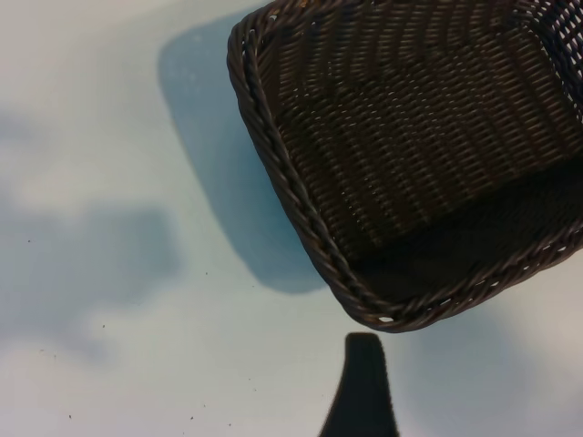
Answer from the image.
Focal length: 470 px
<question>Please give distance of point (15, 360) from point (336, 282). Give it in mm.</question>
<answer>208 mm</answer>
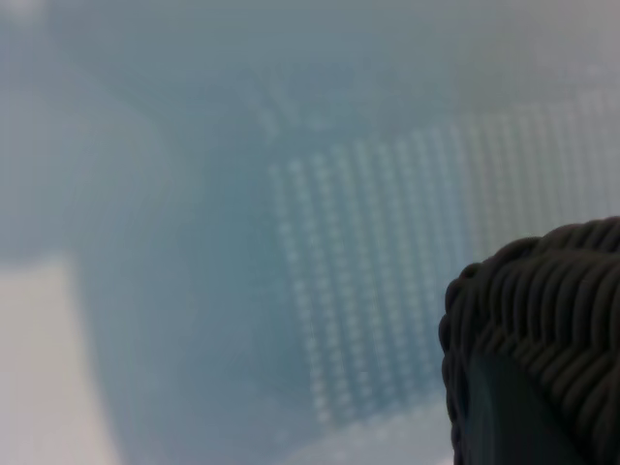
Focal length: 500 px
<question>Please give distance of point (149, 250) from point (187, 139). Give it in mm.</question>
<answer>45 mm</answer>
